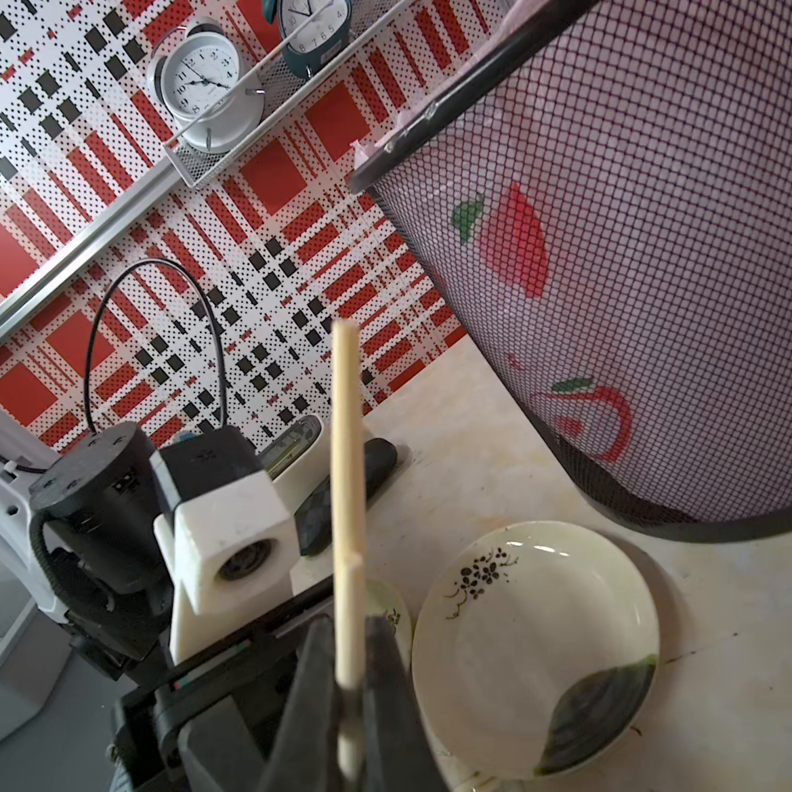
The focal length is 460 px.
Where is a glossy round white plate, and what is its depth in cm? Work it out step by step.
Location: (538, 619)
Edge pixels: (413, 650), (658, 650)
Apparent span = 658 - 413 = 245 px
Physical span ~ 14.7 cm
Depth = focal length * physical span / apparent span = 460 * 14.7 / 245 = 27.6 cm
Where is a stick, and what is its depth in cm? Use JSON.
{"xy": [349, 681], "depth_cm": 7.6}
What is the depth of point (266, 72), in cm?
53.6
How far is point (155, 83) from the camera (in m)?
0.545
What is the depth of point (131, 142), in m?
0.609
